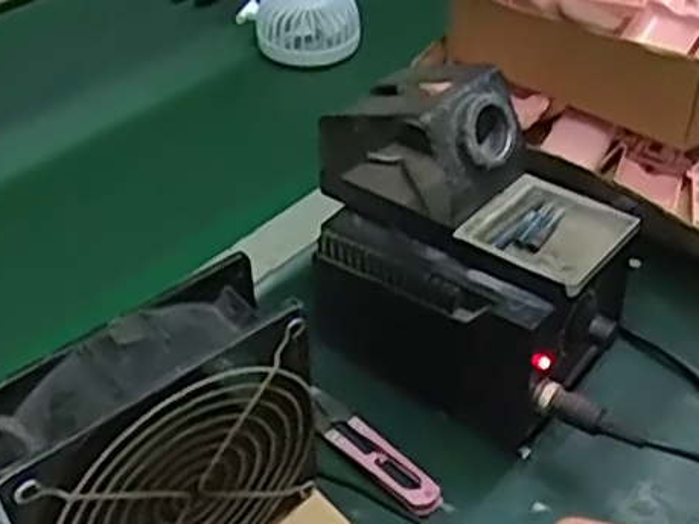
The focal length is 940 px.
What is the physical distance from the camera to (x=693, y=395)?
0.533 metres

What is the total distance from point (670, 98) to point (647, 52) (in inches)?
1.42

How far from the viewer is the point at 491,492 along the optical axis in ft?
1.608

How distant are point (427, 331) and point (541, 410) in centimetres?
7.2

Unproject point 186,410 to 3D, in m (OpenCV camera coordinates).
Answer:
(-0.057, 0.052, 0.330)

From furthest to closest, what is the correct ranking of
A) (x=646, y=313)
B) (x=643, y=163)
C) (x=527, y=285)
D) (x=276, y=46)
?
(x=276, y=46) > (x=643, y=163) > (x=646, y=313) > (x=527, y=285)

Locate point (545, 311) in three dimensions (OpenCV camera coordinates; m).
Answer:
(0.095, 0.024, 0.452)

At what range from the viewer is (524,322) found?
451 millimetres

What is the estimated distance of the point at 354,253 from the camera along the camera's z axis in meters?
0.506

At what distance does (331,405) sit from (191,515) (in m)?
0.169

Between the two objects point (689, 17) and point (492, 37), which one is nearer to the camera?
point (689, 17)

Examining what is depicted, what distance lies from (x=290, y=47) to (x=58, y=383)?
54.9 cm

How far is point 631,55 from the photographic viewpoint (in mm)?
629

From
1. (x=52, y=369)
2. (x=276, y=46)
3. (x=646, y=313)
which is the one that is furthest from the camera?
(x=276, y=46)

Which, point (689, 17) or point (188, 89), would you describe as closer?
point (689, 17)

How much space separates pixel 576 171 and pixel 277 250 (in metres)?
0.205

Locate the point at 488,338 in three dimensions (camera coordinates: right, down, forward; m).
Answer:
(0.070, 0.039, 0.470)

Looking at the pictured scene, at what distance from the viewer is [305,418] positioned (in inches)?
14.83

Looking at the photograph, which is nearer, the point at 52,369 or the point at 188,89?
the point at 52,369

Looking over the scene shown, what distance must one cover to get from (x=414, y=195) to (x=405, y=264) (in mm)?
49

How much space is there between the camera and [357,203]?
519 millimetres

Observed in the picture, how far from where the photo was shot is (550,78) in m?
0.695

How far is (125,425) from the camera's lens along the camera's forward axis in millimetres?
312
